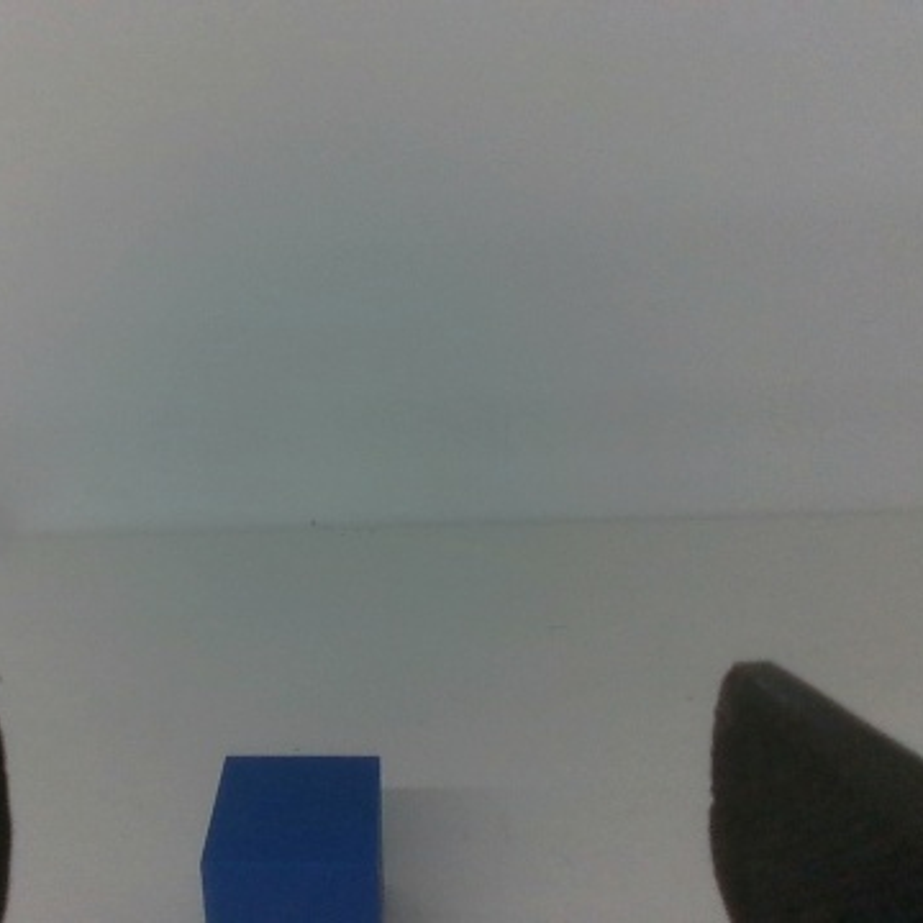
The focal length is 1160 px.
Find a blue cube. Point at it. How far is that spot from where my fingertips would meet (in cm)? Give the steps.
Where the fingertips would meet: pixel (369, 746), depth ≈ 11.9 cm
Blue cube: pixel (293, 834), depth ≈ 34.7 cm
Ahead = object depth - fingertip depth = 34.7 - 11.9 = 22.8 cm
Right of the fingertips ≈ -1.6 cm
Down from the fingertips ≈ 8.1 cm
Total distance = sqrt(ahead^2 + right^2 + down^2) = sqrt(22.8^2 + (-1.6)^2 + 8.1^2) = 24.2 cm
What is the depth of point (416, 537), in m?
0.64
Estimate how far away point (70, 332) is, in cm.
62.5
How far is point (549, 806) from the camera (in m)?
0.43
